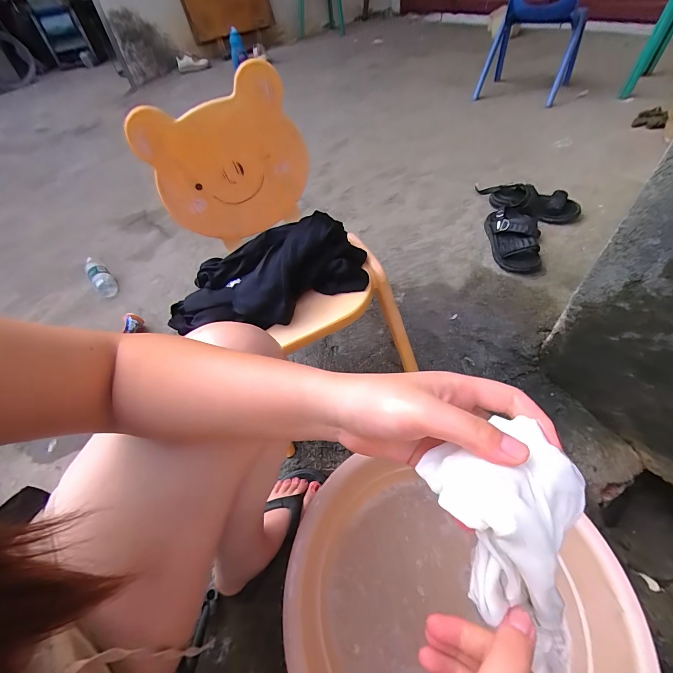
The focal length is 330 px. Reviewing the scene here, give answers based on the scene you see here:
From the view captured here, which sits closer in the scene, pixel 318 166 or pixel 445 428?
pixel 445 428

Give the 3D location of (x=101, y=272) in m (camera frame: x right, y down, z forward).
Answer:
(-0.728, -0.199, 1.022)

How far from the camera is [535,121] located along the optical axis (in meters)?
1.352

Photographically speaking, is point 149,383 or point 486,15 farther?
point 486,15

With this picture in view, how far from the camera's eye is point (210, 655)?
526 millimetres

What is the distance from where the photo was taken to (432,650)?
0.750 ft

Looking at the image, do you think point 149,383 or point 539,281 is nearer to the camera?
point 149,383

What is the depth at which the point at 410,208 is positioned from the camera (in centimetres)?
101.6

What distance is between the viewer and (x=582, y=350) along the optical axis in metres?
0.628

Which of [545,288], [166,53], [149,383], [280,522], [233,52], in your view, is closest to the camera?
[149,383]

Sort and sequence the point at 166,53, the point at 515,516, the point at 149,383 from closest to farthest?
1. the point at 515,516
2. the point at 149,383
3. the point at 166,53

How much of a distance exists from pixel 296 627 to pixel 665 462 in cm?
68.9

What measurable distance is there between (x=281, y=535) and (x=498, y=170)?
109.7 centimetres

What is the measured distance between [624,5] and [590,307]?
1.343 m

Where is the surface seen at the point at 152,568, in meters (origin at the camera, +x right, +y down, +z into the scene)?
(-0.178, 0.225, 0.320)

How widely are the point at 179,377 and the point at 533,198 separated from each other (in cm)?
93.9

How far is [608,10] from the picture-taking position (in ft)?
3.751

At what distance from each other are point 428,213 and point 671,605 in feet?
3.205

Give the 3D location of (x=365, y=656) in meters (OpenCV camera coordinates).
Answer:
(0.042, 0.462, 0.477)

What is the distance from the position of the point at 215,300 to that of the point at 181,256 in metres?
0.707

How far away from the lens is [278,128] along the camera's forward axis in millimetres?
538

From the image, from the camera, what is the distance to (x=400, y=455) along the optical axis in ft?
0.776

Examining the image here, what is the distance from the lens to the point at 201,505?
13.69 inches
